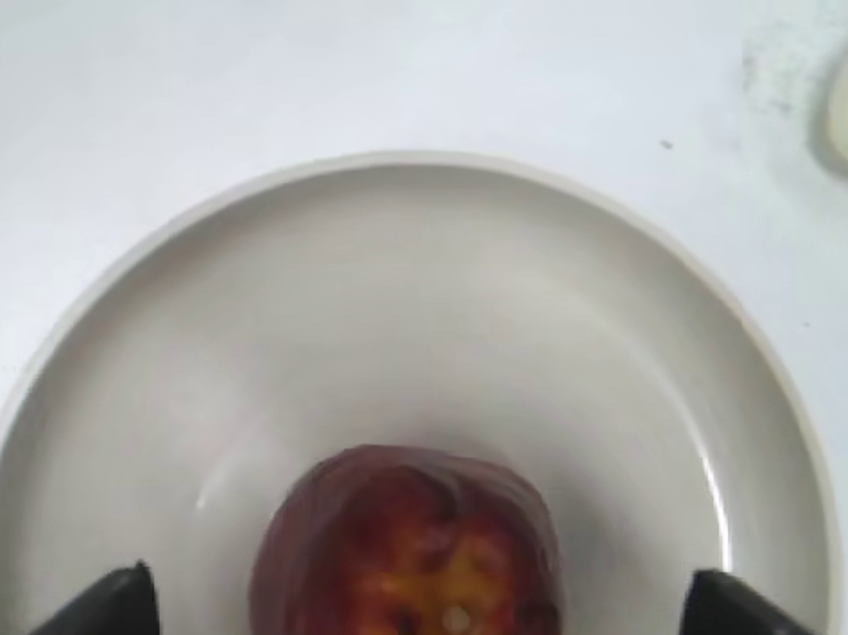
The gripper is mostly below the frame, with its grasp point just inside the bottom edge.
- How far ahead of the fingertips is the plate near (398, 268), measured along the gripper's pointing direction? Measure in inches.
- 6.1 inches
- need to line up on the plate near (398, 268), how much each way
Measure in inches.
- Left: 0.1 inches; up: 0.6 inches
